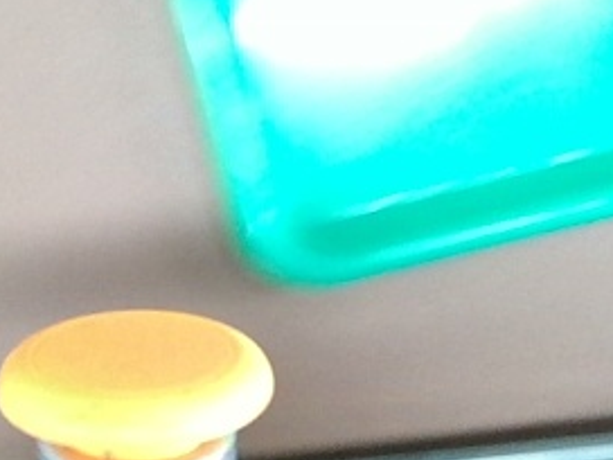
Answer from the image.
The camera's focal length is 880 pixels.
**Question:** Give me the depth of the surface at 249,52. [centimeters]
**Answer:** about 32.1 centimeters

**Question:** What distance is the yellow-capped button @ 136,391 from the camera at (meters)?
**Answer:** about 0.115 meters

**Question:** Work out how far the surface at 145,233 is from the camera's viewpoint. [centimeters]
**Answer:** about 32.7 centimeters

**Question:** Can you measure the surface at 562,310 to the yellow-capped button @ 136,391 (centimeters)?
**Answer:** about 25.3 centimeters

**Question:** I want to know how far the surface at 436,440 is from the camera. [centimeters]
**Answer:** about 34.2 centimeters

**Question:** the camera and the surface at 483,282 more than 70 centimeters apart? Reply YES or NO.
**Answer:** NO

